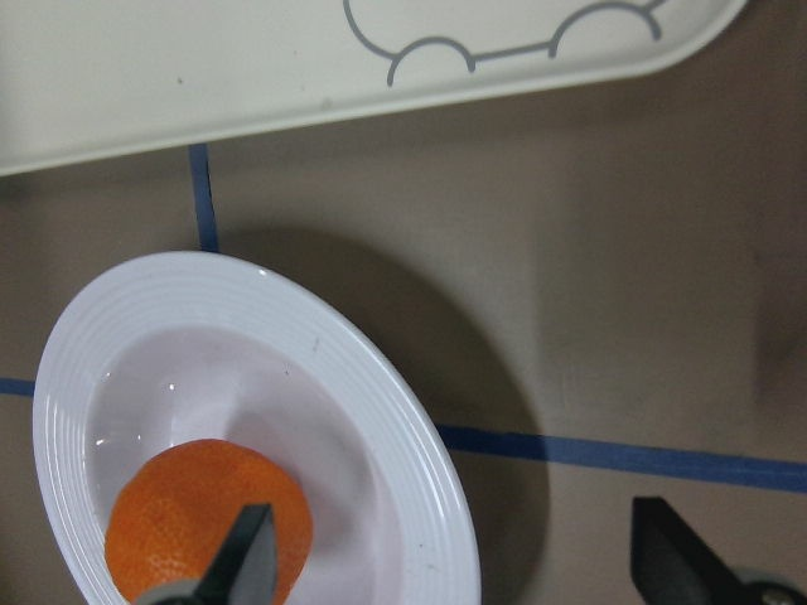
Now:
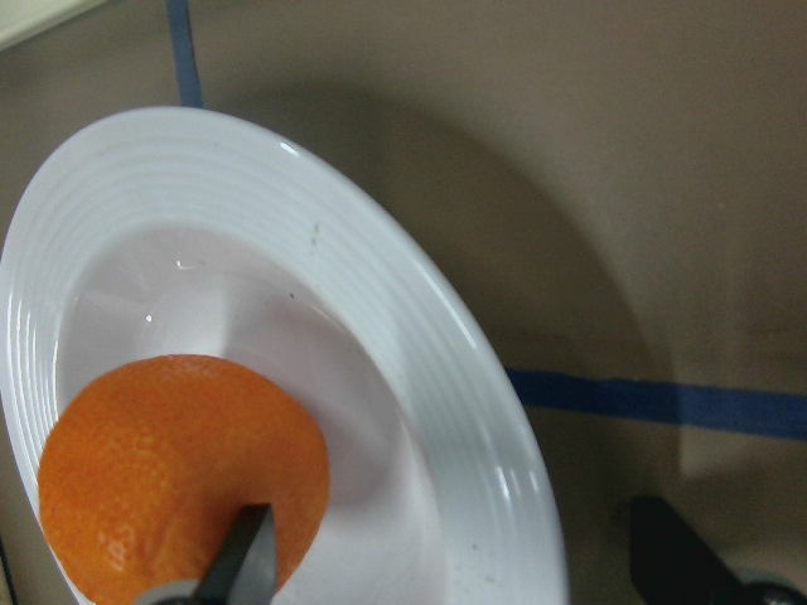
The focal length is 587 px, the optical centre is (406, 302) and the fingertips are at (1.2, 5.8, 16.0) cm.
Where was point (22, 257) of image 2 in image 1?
[66, 343]
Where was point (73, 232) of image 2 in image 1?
[115, 327]
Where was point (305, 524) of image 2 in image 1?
[295, 561]
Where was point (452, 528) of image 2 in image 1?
[405, 535]
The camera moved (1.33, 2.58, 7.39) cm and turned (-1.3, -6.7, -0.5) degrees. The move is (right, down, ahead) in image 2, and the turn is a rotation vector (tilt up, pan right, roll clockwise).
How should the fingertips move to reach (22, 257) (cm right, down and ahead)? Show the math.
In image 1: (66, 343)
Lens distortion: small
Without the rotation = (66, 343) rotated by (1.3, 6.7, 0.5) degrees = (152, 325)
Disparity in x = 152 - 22 = 130 px
Pixels from centre = 152 - 406 = -254 px
Depth = (focal length × move right - pixels from centre × move ahead) / disparity = (587 × 1.33 - (-254) × 7.39) / 130 = (780.71 - (-1877.06)) / 130 = 2657.77 / 130 = 20.4 cm
Right of the camera = (x - centre x) × depth / focal length = (22 - 406) × 20.4 / 587 = -13.3 cm
Down from the camera = (y - centre y) × depth / focal length = (257 - 302) × 20.4 / 587 = -1.6 cm
From the fingertips = (right, down, depth) - fingertips = (-13.3, -1.6, 20.4) - (1.2, 5.8, 16.0) = (-14.5, -7.4, 4.4) cm
Between the fingers? no
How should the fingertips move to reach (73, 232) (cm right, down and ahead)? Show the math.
In image 1: (115, 327)
Lens distortion: small
Without the rotation = (115, 327) rotated by (1.3, 6.7, 0.5) degrees = (196, 311)
Disparity in x = 196 - 73 = 123 px
Pixels from centre = 196 - 406 = -210 px
Depth = (focal length × move right - pixels from centre × move ahead) / disparity = (587 × 1.33 - (-210) × 7.39) / 123 = (780.71 - (-1551.9)) / 123 = 2332.61 / 123 = 19.0 cm
Right of the camera = (x - centre x) × depth / focal length = (73 - 406) × 19.0 / 587 = -10.8 cm
Down from the camera = (y - centre y) × depth / focal length = (232 - 302) × 19.0 / 587 = -2.3 cm
From the fingertips = (right, down, depth) - fingertips = (-10.8, -2.3, 19.0) - (1.2, 5.8, 16.0) = (-12.0, -8.1, 3.0) cm
Between the fingers? no
